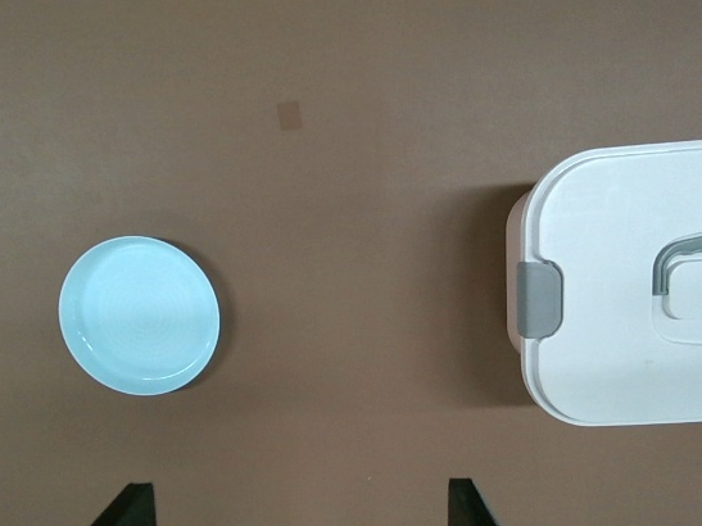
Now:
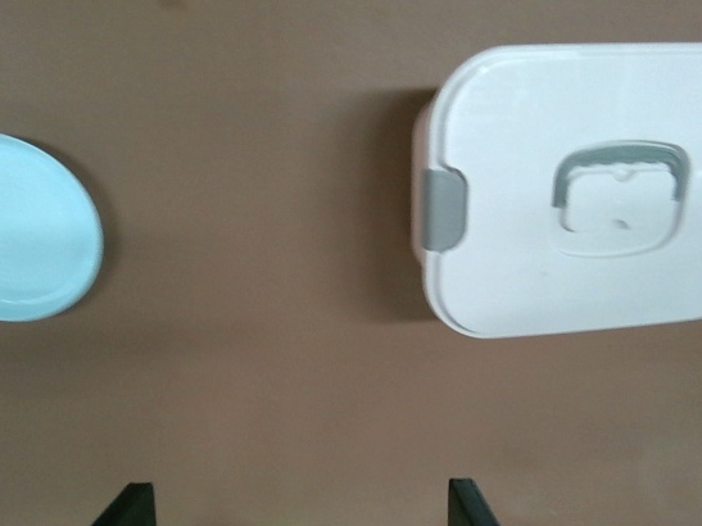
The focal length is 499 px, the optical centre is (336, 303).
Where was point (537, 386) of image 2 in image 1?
[650, 480]
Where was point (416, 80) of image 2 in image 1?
[507, 177]
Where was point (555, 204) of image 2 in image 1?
[655, 292]
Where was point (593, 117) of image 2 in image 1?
[691, 208]
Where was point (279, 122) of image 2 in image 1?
[379, 219]
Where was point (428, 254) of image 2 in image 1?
[525, 341]
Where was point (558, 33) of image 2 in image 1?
[649, 127]
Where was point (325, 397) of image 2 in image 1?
[421, 479]
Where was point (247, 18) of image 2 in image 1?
[352, 133]
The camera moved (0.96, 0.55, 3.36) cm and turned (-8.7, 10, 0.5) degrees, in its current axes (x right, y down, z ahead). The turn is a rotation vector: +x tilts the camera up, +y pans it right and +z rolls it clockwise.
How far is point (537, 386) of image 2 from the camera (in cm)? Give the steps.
Same point in image 1: (650, 480)
Lens distortion: small
Without the rotation = (650, 480) rotated by (8.7, -10, -0.5) degrees = (531, 385)
Disparity in x = 531 - 537 = -6 px, too small to triangulate
Estimated depth ~ 64.8 cm
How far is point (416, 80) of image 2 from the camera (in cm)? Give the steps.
Same point in image 1: (507, 177)
Lens distortion: small
Without the rotation = (507, 177) rotated by (8.7, -10, -0.5) degrees = (419, 99)
Disparity in y = 99 - 80 = 19 px
Pixels from centre = 99 - 303 = -204 px
Depth = (focal length * move down - pixels from centre * move ahead) / disparity = (499 * 0.55 - (-204) * 3.36) / 19 = (274.45 - (-685.44)) / 19 = 959.89 / 19 = 50.5 cm
